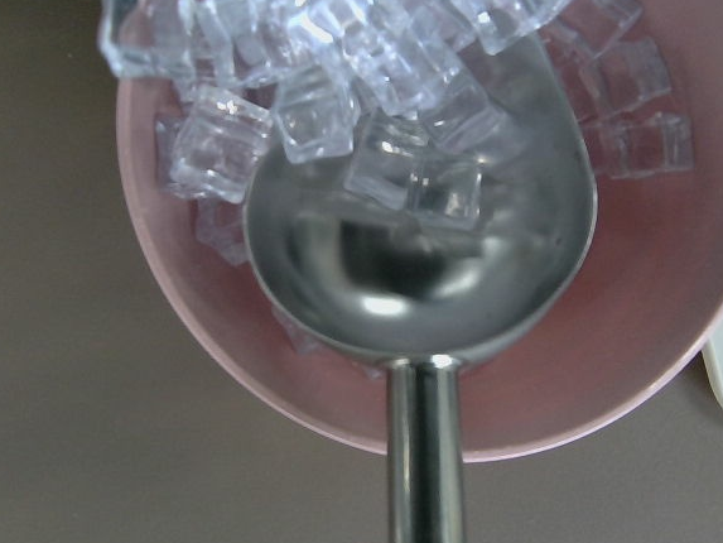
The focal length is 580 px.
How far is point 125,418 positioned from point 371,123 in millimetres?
169

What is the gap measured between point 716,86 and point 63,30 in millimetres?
265

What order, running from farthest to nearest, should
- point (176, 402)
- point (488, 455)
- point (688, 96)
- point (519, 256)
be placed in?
point (176, 402) > point (688, 96) > point (488, 455) > point (519, 256)

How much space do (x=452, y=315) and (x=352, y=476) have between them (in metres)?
0.145

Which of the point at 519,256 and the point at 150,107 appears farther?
the point at 150,107

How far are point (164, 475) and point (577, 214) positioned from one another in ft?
0.655

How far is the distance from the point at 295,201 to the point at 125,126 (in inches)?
2.09

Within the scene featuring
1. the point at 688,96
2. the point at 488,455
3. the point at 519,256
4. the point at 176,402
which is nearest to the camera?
the point at 519,256

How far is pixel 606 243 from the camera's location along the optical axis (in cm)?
22.5

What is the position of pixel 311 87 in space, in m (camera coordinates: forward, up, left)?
(0.170, 0.054, 0.015)

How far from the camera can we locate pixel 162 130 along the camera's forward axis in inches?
6.95

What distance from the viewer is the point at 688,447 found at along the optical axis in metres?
0.271

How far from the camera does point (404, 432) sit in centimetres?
11.4

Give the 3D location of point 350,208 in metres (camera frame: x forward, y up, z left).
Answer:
(0.159, 0.017, 0.003)

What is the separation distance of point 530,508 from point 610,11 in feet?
0.681

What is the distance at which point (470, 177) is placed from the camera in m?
0.159

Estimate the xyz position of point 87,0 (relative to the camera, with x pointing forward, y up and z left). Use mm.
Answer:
(265, 122, 124)

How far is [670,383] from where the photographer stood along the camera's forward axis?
0.273 metres

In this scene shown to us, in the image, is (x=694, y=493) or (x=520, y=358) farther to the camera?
(x=694, y=493)

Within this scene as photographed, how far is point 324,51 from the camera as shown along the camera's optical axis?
0.557 ft

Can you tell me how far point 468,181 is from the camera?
158 millimetres

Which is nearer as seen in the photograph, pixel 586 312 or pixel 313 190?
pixel 313 190

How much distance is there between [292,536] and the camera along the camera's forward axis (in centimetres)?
25.3
